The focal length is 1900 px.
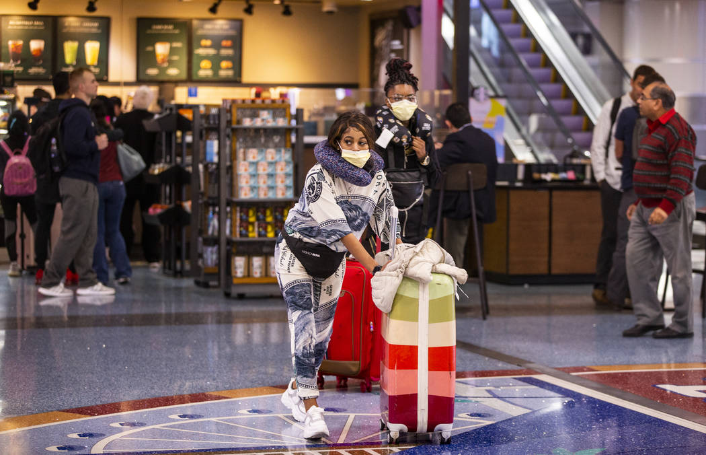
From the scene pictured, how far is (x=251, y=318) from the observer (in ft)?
45.6

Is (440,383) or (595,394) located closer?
(440,383)

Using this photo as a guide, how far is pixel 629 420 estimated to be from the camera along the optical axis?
26.7 ft

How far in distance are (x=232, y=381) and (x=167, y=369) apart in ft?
2.29

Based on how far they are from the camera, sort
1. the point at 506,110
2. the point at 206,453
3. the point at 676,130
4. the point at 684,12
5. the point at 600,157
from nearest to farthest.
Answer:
the point at 206,453
the point at 676,130
the point at 600,157
the point at 506,110
the point at 684,12

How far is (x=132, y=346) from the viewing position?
37.9ft

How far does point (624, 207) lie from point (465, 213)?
1.22 m

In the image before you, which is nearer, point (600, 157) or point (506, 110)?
point (600, 157)

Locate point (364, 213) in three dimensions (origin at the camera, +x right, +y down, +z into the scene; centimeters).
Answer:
(5, -6, 754)

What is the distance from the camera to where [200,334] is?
1244 cm

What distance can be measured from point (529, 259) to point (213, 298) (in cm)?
341

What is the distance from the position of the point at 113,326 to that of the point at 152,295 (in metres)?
3.38

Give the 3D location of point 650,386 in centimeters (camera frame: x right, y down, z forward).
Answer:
(150, 80, 957)

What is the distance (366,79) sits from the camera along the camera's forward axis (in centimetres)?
2601

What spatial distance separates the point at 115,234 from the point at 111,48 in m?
6.39

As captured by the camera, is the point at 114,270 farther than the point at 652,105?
Yes

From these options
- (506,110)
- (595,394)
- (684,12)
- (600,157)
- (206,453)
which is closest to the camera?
(206,453)

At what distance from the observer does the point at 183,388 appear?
9268 millimetres

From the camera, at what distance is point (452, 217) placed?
14.1 m

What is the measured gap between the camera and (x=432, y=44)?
2529 centimetres

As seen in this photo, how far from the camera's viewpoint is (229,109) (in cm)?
1578

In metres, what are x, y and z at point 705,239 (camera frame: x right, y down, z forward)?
(3.58, 0.12, 19.29)

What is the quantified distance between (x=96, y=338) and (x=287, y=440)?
15.5ft
